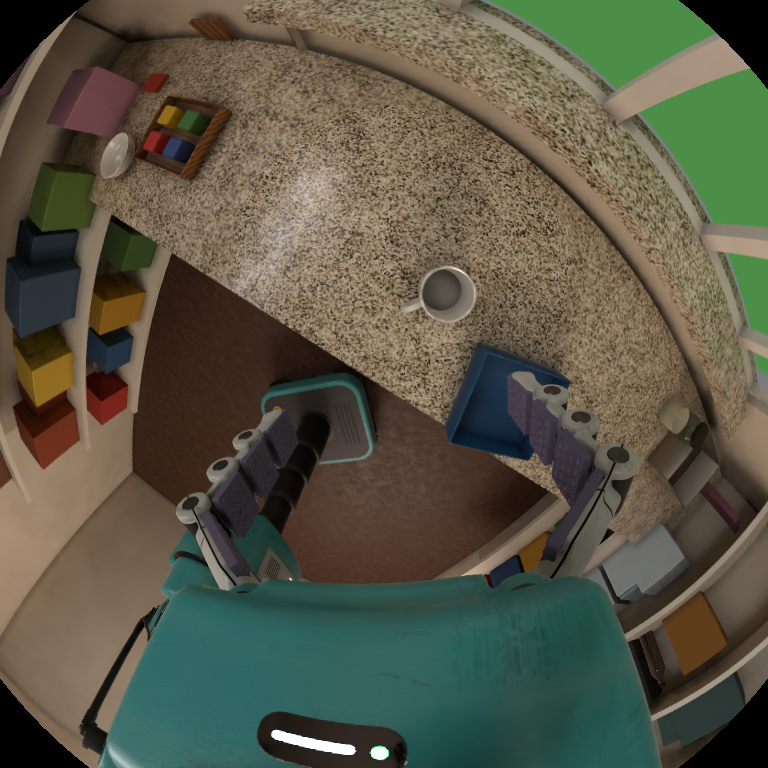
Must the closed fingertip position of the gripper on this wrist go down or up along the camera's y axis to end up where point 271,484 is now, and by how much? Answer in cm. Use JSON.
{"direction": "down", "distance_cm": 3.3}

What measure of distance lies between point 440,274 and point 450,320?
11.4 cm

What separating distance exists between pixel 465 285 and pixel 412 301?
0.098m

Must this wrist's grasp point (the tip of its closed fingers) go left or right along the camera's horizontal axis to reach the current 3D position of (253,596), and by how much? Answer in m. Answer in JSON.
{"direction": "left", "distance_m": 0.031}

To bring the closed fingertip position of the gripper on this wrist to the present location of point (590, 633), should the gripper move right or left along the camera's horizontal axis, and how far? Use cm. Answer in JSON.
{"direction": "right", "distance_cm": 2.1}

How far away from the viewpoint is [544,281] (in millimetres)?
493

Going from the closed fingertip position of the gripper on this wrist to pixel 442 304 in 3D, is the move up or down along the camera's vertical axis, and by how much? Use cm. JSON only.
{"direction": "up", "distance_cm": 16.2}

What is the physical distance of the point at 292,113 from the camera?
383 mm

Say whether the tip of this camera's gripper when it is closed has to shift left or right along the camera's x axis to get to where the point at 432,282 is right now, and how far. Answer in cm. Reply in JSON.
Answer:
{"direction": "right", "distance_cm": 8.2}

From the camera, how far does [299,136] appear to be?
1.333ft

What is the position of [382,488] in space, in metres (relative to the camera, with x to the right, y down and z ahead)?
(-0.010, 0.709, 1.894)

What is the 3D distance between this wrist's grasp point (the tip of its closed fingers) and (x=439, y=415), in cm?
48.6

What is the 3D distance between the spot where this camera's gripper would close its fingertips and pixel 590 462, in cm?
9.5

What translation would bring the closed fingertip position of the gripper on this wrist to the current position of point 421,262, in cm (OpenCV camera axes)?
(6.2, -23.7, 35.1)

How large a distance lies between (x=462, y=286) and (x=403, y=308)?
0.128m

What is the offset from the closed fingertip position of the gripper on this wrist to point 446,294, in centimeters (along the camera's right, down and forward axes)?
(10.9, -18.0, 36.6)

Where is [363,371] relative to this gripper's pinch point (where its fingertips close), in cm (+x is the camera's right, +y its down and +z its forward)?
(-4.8, -3.9, 44.1)

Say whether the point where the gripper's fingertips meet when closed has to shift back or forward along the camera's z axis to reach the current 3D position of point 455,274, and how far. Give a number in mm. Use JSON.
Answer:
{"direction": "forward", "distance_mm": 340}

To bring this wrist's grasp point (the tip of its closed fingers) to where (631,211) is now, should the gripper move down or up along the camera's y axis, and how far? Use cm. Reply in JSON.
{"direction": "up", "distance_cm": 24.6}

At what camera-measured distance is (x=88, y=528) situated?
4.506ft
